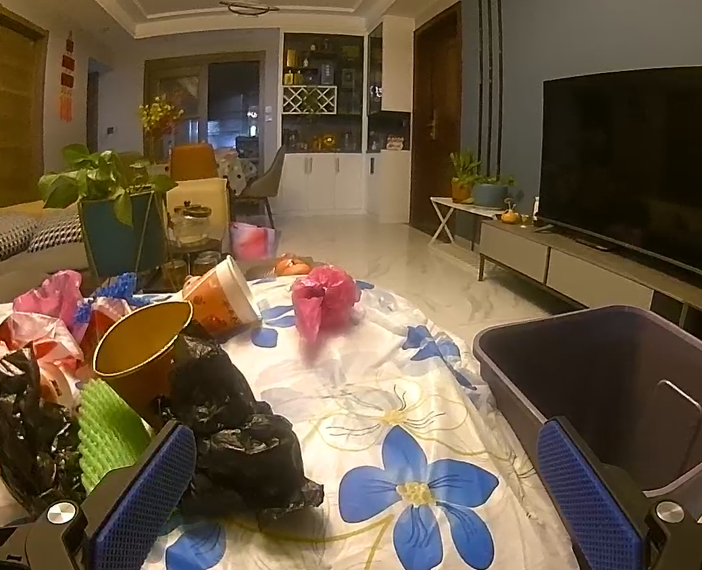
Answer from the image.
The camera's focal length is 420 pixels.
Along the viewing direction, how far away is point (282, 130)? Maybe 4.90m.
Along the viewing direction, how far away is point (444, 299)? Maybe 2.23m.
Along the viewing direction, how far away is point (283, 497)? Maybe 0.20m.
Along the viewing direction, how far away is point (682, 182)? Maybe 1.25m.
